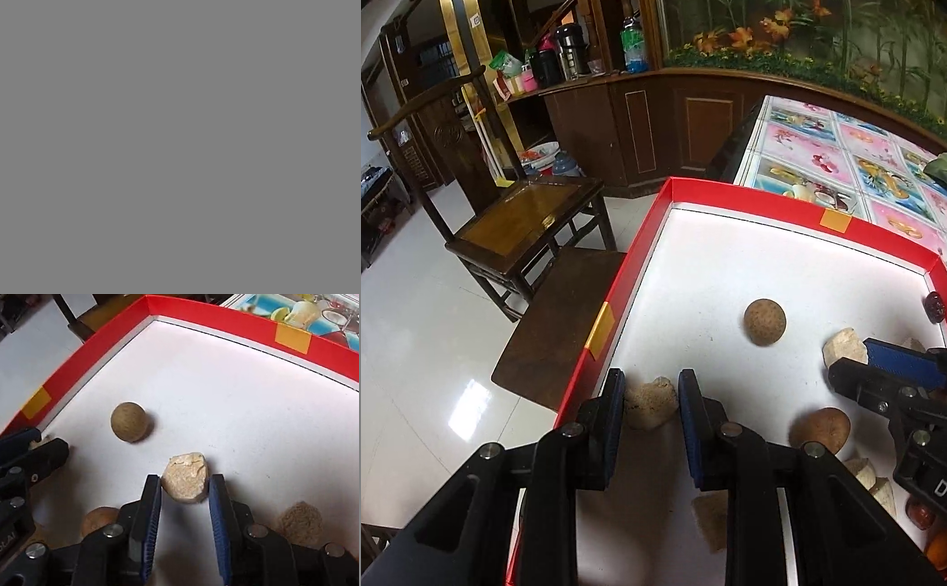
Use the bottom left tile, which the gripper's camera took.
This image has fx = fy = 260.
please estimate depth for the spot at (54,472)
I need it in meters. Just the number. 0.158
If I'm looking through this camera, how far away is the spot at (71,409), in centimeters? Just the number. 18.3
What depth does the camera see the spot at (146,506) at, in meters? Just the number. 0.096
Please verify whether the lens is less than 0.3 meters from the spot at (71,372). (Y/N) Y
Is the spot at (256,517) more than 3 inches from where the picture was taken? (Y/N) Y
